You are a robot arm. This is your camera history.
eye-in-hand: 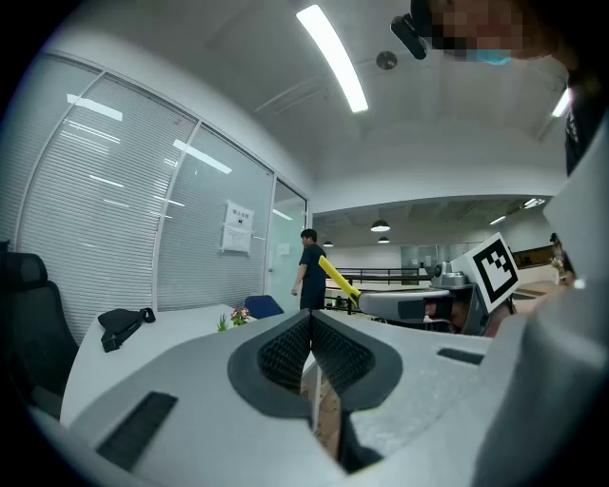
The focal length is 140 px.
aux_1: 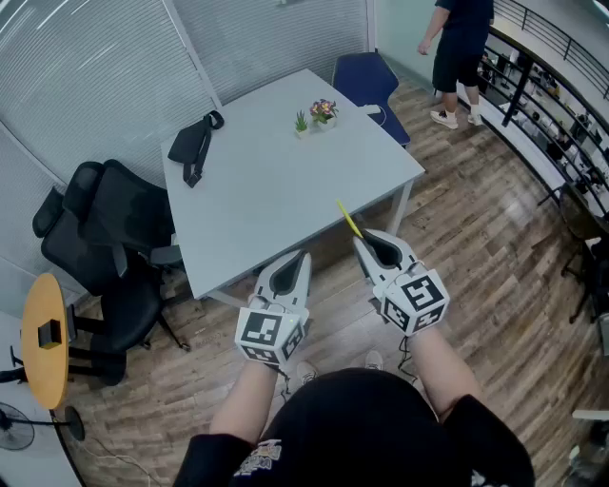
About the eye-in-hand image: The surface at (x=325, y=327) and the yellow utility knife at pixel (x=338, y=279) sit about 0.11 metres from each other.
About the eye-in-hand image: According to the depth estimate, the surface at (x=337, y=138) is 2.40 metres from the camera.
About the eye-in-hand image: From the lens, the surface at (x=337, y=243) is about 6.05 metres away.
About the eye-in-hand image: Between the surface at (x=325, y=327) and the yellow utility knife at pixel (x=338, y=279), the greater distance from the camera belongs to the yellow utility knife at pixel (x=338, y=279).
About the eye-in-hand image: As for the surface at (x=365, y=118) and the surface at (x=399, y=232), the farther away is the surface at (x=399, y=232).
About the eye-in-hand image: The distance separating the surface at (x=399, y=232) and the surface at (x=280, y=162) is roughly 5.77 metres.
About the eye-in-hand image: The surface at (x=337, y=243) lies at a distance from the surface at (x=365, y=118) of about 4.70 metres.
